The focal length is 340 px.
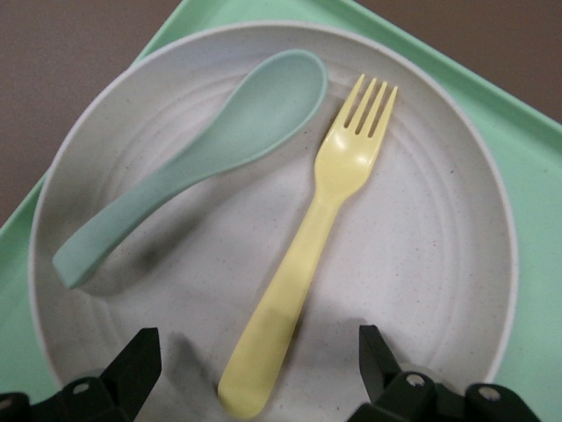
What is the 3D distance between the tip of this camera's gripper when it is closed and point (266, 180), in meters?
0.076

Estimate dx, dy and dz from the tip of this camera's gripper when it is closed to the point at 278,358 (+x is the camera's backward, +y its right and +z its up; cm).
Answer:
(1.3, 0.9, -0.5)

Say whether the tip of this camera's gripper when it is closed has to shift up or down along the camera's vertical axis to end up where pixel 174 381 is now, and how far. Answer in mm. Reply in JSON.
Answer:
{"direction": "down", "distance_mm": 19}

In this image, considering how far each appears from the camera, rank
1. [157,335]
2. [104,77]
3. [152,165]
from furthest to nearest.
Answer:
[104,77], [152,165], [157,335]

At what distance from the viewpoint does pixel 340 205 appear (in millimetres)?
158

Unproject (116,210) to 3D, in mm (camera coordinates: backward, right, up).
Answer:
(-146, -72, 1)

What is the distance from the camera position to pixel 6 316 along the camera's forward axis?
0.173 metres

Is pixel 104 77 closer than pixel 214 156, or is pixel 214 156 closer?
pixel 214 156

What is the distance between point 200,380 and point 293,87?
5.63 inches

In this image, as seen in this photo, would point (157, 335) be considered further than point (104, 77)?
No

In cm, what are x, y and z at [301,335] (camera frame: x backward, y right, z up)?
(-15.7, 0.8, -5.7)

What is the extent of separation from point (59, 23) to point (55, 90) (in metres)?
0.042

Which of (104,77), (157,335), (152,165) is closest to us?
(157,335)

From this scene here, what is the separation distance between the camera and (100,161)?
6.33 inches

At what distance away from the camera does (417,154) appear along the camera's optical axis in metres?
0.158

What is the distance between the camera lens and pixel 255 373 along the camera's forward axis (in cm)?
14.9

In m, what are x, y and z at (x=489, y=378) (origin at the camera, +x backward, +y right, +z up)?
(-0.142, 0.087, -0.070)

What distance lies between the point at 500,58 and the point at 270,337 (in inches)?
7.00

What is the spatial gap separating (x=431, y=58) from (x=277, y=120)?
0.261 feet

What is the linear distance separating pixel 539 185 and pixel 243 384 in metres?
0.165

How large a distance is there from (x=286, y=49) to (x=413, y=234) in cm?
10.3

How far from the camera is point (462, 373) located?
0.476 ft

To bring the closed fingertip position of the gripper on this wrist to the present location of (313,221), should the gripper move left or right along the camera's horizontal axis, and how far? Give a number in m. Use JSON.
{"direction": "right", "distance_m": 0.025}

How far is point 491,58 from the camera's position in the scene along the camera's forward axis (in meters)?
0.170

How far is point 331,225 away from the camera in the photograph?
0.159 meters

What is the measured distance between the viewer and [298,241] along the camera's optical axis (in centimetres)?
15.8

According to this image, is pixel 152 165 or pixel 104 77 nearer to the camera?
pixel 152 165
